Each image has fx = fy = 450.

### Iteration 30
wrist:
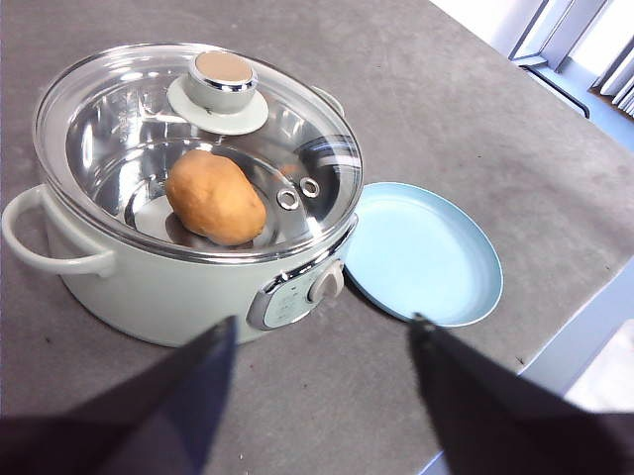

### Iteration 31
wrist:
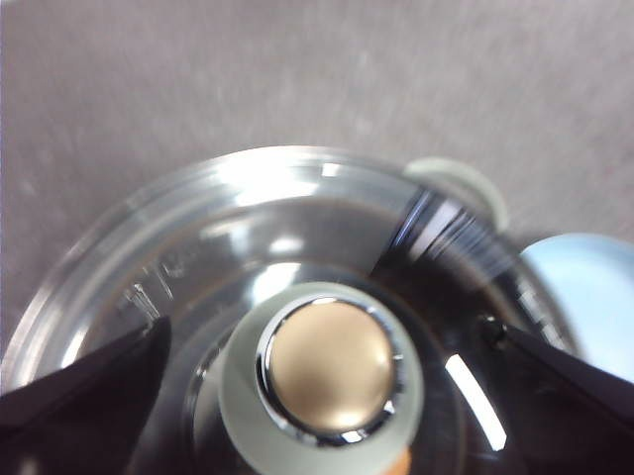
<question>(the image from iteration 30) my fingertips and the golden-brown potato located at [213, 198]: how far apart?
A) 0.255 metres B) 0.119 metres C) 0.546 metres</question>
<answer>A</answer>
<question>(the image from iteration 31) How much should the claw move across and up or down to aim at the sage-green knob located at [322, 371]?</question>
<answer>0.000 metres to the left; 0.016 metres down</answer>
